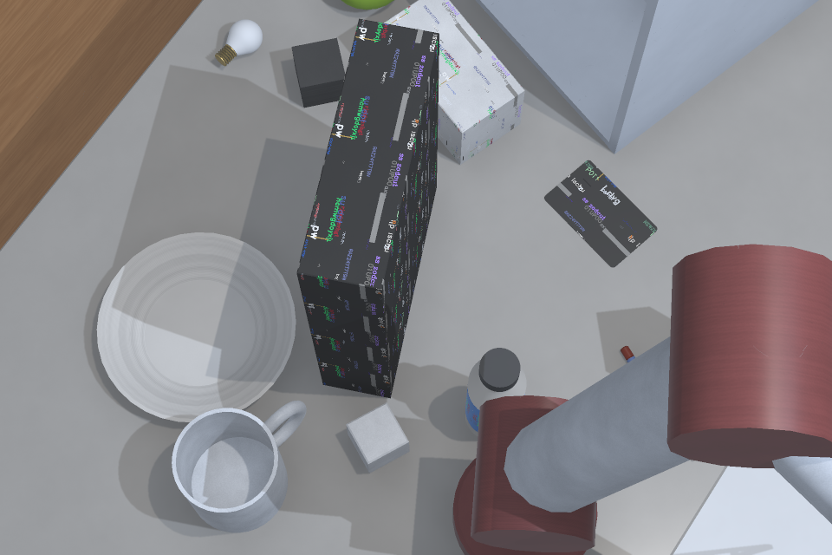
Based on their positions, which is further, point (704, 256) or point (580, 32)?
point (580, 32)

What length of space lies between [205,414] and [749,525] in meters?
1.131

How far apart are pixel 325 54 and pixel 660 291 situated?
348 mm

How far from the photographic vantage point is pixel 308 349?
1.291 meters

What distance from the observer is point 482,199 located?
4.375 ft

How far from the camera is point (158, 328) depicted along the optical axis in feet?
4.243

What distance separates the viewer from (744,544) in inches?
82.71

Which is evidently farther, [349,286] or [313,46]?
[313,46]

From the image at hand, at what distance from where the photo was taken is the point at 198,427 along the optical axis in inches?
47.09

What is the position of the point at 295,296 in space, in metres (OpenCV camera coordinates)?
(-0.101, 0.016, 1.306)

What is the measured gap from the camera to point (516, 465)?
103.8cm

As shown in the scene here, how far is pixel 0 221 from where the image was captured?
1667mm

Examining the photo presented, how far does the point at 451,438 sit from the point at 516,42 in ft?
1.176

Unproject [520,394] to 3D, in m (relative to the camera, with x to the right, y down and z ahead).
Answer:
(0.078, 0.087, 1.170)

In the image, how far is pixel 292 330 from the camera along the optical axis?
127.2cm

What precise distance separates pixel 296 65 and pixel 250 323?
8.84 inches

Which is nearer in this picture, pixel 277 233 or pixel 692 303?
pixel 692 303
